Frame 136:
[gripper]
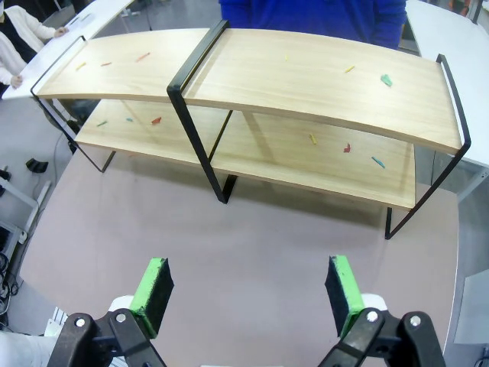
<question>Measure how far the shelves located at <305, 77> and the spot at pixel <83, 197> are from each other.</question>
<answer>I'd say 71.4 cm.</answer>
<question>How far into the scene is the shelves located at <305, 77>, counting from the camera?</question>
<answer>It's roughly 36.4 cm from the lens.</answer>
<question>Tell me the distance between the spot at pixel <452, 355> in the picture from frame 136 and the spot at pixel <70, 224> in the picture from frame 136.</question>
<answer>Around 179.9 cm.</answer>
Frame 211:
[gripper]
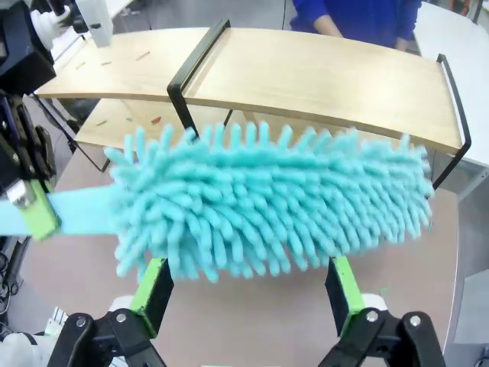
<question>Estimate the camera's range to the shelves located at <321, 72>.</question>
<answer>It's 36.5 cm away.</answer>
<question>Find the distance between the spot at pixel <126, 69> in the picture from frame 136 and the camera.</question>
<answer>44.0 cm, roughly.</answer>
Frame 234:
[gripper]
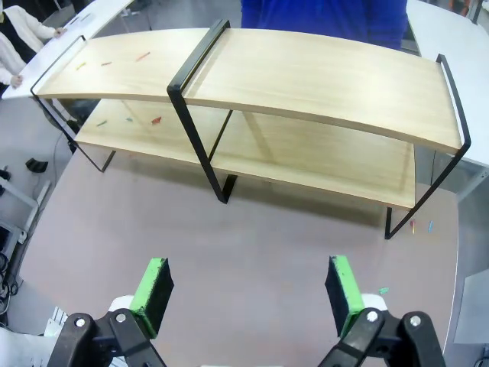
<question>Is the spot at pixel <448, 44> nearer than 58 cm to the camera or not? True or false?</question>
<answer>False.</answer>
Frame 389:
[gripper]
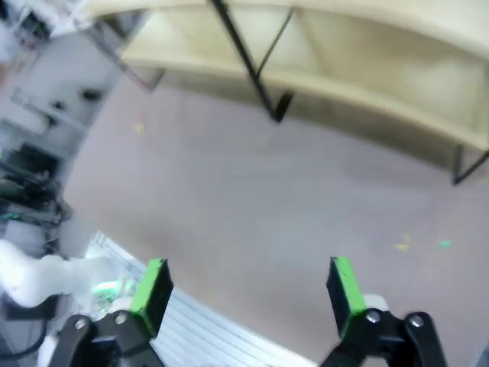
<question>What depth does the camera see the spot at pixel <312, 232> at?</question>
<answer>Depth: 50.9 cm.</answer>
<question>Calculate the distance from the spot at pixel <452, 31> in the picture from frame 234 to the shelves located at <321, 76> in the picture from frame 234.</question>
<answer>The distance is about 128.2 cm.</answer>
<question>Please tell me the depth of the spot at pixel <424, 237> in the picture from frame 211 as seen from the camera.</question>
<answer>Somewhere near 55.1 cm.</answer>
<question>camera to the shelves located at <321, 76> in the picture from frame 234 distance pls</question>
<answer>Approximately 36.2 cm.</answer>
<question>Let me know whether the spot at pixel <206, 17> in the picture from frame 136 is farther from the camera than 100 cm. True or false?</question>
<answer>True.</answer>
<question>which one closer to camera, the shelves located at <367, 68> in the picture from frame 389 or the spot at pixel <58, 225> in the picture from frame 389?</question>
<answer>The shelves located at <367, 68> in the picture from frame 389 is closer to the camera.</answer>
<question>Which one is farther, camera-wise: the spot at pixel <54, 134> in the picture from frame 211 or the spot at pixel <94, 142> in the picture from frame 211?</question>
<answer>The spot at pixel <54, 134> in the picture from frame 211 is the more distant one.</answer>
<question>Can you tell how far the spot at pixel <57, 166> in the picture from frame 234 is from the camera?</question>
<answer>It's 199.9 cm away.</answer>
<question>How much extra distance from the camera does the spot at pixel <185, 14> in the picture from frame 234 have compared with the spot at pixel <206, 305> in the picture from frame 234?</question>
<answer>207.2 cm, approximately.</answer>
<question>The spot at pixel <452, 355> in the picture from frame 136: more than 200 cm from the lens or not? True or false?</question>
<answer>False.</answer>
